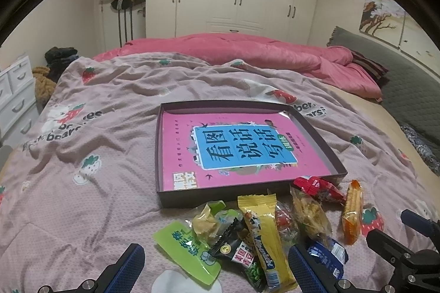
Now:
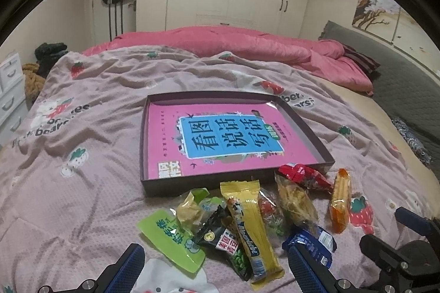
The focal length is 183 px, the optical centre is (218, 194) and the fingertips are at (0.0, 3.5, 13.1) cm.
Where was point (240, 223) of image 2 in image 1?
[257, 236]
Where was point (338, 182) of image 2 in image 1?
[350, 193]
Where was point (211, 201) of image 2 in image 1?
[228, 213]
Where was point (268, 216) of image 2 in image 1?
[283, 229]
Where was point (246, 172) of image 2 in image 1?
[261, 184]
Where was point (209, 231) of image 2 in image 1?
[226, 243]
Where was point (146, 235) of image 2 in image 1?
[162, 247]
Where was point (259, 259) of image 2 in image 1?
[274, 272]
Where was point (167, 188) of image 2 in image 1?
[184, 199]
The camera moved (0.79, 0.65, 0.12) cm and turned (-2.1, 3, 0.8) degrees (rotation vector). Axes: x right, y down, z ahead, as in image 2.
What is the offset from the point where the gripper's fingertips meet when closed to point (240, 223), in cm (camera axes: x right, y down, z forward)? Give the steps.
Match in image 1: (257, 236)
Lens distortion: small
Corrected for the turn = (257, 236) rotated by (2.1, -3, -0.8) degrees = (247, 228)
Disparity in x = 247 - 240 = 7 px, too small to triangulate
Depth ≈ 16.6 cm
Right of the camera = (x - centre x) × depth / focal length = (240 - 218) × 16.6 / 183 = 2.0 cm
Down from the camera = (y - centre y) × depth / focal length = (223 - 194) × 16.6 / 183 = 2.6 cm
Offset = (right, down, depth) - fingertips = (2.0, 2.6, 16.6) - (0.0, 3.5, 13.1) = (2.0, -0.9, 3.5) cm
Between the fingers? no
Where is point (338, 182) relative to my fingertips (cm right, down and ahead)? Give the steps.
Match in image 1: (350, 193)
Lens distortion: too large to triangulate
Depth ≈ 23.6 cm
Right of the camera ≈ 18.5 cm
Down from the camera ≈ -1.9 cm
Offset = (right, down, depth) - fingertips = (18.5, -1.9, 23.6) - (0.0, 3.5, 13.1) = (18.5, -5.4, 10.5) cm
Between the fingers? no
